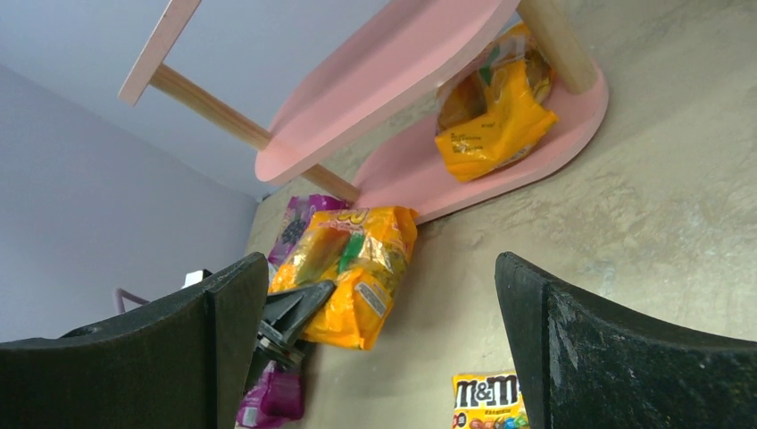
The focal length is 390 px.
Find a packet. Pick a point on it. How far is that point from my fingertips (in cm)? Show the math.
Where the fingertips would meet: pixel (381, 260), depth ≈ 15.0 cm
Packet: pixel (495, 121), depth ≈ 38.3 cm
Forward = object depth - fingertip depth = 38.3 - 15.0 = 23.3 cm
Right of the fingertips ≈ 11.0 cm
Down from the fingertips ≈ -11.4 cm
Distance = sqrt(forward^2 + right^2 + down^2) = sqrt(23.3^2 + 11.0^2 + (-11.4)^2) = 28.2 cm
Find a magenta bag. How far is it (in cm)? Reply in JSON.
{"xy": [303, 206], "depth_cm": 65.7}
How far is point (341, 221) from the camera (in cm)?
47.1
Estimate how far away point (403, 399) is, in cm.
42.4
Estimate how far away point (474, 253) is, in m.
0.443
